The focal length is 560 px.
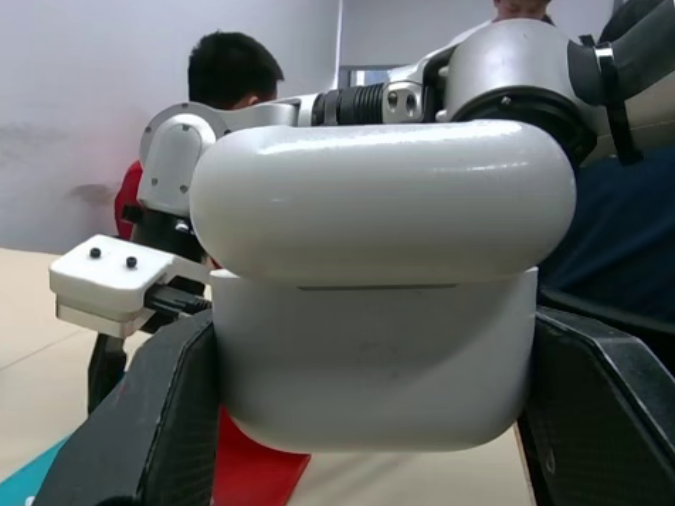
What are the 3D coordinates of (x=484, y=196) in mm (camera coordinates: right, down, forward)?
(18, -7, 73)

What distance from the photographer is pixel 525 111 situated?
27.8 cm

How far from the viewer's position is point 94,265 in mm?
261

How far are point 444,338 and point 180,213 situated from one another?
0.835 feet

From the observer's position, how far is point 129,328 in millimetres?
258

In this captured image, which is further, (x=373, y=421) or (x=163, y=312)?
(x=163, y=312)

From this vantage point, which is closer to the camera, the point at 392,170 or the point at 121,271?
the point at 392,170

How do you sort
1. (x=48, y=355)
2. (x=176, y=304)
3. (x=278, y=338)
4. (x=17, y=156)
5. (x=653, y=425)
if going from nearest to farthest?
1. (x=653, y=425)
2. (x=278, y=338)
3. (x=176, y=304)
4. (x=48, y=355)
5. (x=17, y=156)

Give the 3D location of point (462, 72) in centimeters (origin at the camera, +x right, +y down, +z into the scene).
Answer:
(6.4, -9.2, 29.8)

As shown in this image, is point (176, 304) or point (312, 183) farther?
point (176, 304)

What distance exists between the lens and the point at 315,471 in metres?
0.33

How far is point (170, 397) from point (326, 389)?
0.03 meters

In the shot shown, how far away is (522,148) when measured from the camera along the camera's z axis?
7.5cm

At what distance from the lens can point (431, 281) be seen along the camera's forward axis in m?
0.08

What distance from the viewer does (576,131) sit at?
28.5 cm

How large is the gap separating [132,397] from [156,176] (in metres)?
0.27

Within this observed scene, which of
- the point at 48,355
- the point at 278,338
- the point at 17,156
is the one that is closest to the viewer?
the point at 278,338

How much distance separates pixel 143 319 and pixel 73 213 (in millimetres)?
968

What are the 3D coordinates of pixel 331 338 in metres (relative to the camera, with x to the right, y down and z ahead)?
(-0.001, 0.013, 0.085)

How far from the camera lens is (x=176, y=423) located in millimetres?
65

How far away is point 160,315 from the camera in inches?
10.56

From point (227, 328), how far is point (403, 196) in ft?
0.12
